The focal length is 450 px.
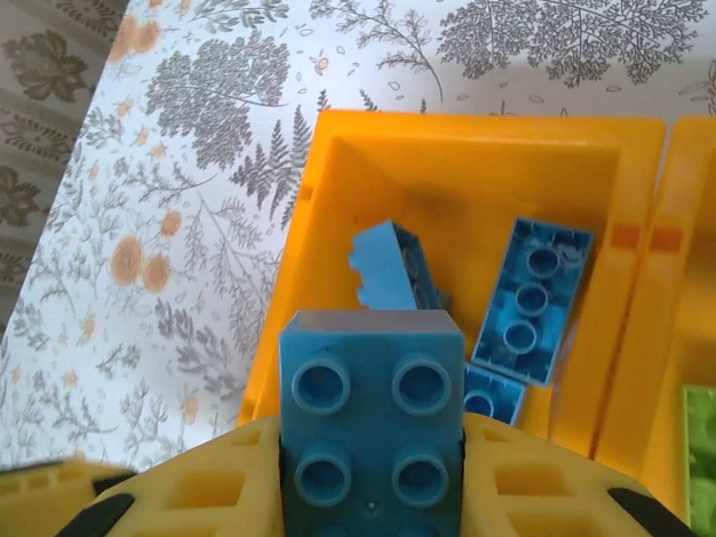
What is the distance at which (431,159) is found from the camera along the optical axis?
0.174m

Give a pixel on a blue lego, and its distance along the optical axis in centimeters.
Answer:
(371,395), 7.5 centimeters

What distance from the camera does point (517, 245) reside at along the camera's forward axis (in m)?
0.189

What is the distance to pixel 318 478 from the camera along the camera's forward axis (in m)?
0.076

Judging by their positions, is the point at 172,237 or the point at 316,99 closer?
the point at 316,99

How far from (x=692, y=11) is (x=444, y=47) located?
11.3 centimetres

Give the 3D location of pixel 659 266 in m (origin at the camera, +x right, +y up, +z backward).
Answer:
(0.079, 0.000, -0.115)

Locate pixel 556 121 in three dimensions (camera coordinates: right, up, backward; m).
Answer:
(0.061, 0.045, -0.135)

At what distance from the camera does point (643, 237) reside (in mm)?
119

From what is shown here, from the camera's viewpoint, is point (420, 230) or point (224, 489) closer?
point (224, 489)

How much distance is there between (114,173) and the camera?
0.388 metres

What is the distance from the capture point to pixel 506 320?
0.187 meters

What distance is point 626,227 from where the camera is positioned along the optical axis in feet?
0.396

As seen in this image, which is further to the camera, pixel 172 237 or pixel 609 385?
pixel 172 237

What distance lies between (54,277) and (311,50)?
314 millimetres

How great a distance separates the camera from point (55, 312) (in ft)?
1.313

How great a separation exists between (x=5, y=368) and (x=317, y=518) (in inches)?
19.21

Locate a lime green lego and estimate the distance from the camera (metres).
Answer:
[706, 454], 0.147 metres

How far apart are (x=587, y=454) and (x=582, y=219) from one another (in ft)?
0.327
